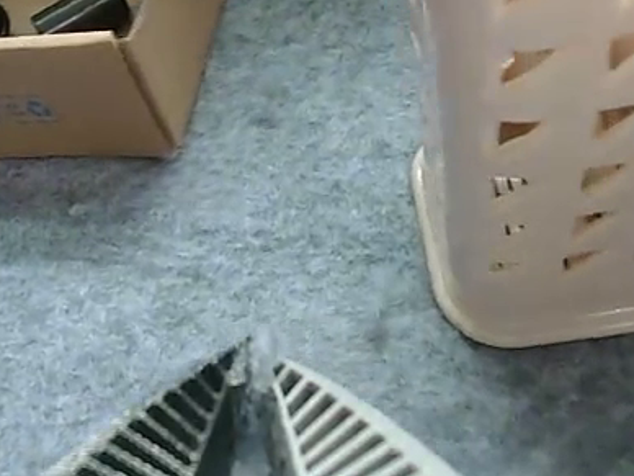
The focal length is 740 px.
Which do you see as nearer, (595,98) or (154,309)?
(595,98)

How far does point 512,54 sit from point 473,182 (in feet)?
0.103

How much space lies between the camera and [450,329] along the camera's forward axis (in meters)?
0.194

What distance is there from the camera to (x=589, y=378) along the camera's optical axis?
7.16 inches

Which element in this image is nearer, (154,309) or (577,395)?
(577,395)

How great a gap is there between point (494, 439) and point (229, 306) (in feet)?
0.259

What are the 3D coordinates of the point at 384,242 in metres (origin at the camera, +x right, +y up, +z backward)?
(0.019, -0.001, -0.212)

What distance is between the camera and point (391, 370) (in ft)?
0.626

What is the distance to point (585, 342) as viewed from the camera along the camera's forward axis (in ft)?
0.613

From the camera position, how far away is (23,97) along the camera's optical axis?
22.5 centimetres

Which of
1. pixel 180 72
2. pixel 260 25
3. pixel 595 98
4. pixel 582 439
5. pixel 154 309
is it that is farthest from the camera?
pixel 260 25

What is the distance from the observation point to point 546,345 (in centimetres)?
18.8

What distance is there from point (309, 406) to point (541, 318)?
0.088m

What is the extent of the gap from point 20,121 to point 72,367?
8.5 cm

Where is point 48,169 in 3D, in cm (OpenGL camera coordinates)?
(-9.3, 2.4, -25.1)

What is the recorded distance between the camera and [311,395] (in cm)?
12.0

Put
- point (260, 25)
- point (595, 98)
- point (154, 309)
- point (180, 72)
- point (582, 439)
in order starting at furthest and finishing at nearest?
1. point (260, 25)
2. point (180, 72)
3. point (154, 309)
4. point (582, 439)
5. point (595, 98)

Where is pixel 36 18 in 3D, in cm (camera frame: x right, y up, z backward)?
(-10.3, 8.0, -26.7)

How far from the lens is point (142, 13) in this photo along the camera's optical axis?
211 mm

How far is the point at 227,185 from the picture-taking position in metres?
0.233

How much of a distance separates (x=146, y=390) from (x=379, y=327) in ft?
0.216

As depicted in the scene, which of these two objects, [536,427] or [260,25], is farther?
[260,25]
